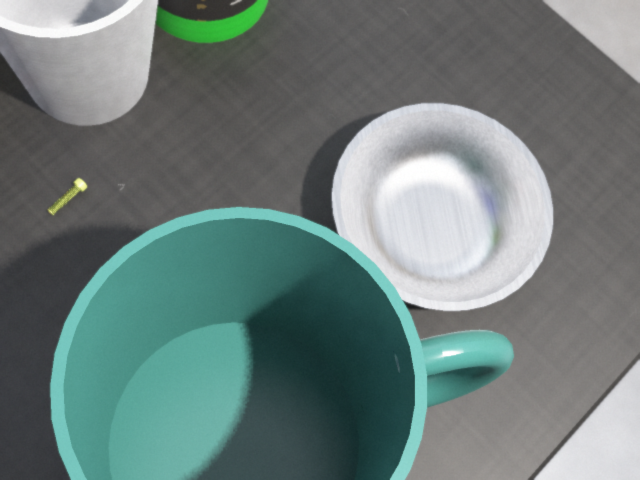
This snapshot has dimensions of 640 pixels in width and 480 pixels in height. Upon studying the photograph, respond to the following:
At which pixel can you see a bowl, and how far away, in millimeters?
(444, 205), 357 millimeters

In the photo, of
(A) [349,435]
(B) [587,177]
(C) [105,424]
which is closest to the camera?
(C) [105,424]

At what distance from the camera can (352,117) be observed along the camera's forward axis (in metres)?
0.371

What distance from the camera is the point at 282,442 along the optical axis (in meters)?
0.320

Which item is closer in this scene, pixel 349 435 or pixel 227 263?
pixel 227 263

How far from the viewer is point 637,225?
36.7cm

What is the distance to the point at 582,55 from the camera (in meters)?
0.392

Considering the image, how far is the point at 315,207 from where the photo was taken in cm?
35.6

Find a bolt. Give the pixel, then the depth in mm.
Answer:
[68,196], 344 mm

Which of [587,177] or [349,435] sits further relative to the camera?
[587,177]

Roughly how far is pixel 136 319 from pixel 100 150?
0.099 metres

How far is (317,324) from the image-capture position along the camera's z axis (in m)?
0.305

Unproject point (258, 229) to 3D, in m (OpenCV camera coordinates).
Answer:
(-0.016, -0.003, 0.248)

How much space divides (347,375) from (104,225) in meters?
0.106

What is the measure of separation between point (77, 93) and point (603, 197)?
0.664ft

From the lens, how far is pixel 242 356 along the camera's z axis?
1.080ft

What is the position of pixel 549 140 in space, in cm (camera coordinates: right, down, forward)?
(9.1, -4.0, 37.7)

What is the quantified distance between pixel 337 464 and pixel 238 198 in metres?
0.104

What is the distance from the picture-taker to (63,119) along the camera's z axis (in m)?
0.355
